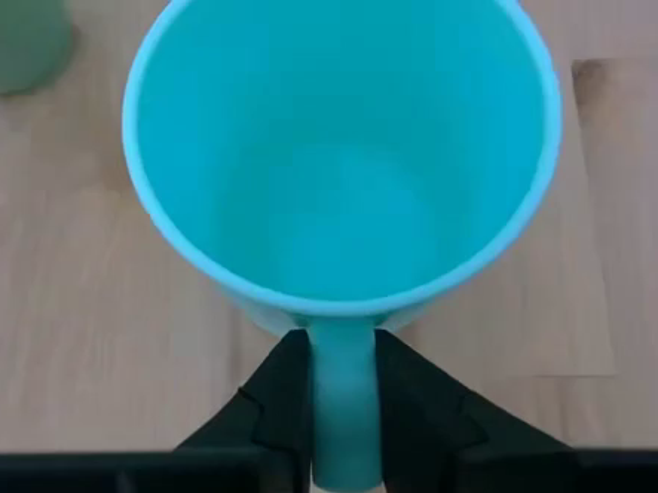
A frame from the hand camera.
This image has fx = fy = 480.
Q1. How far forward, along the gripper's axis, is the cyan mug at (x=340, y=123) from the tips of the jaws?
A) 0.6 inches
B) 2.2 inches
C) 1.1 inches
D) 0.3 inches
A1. B

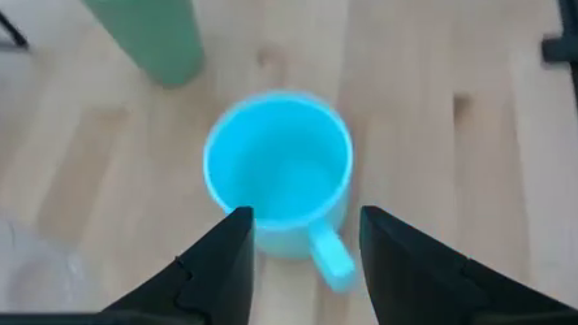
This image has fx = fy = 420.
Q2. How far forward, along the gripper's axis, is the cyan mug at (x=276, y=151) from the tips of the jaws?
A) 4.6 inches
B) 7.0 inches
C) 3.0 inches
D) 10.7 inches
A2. B

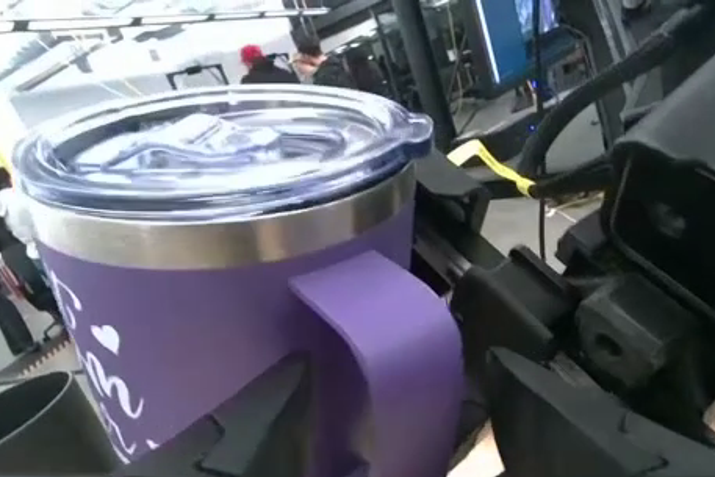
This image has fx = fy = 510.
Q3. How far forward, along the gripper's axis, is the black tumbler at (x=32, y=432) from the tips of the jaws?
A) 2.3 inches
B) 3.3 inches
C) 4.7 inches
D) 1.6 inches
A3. B

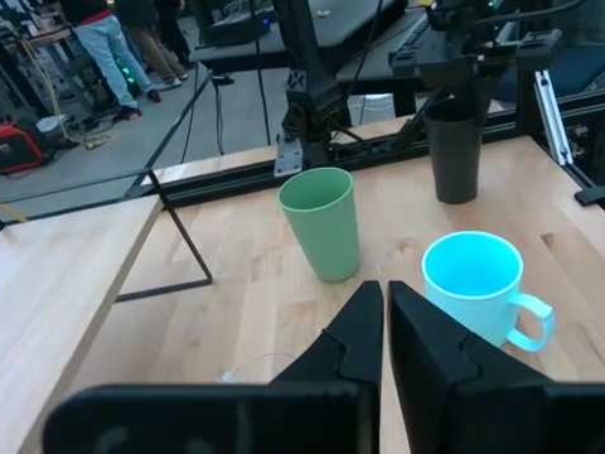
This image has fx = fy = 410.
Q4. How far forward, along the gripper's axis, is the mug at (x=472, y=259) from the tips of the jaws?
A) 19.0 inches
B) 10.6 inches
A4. B

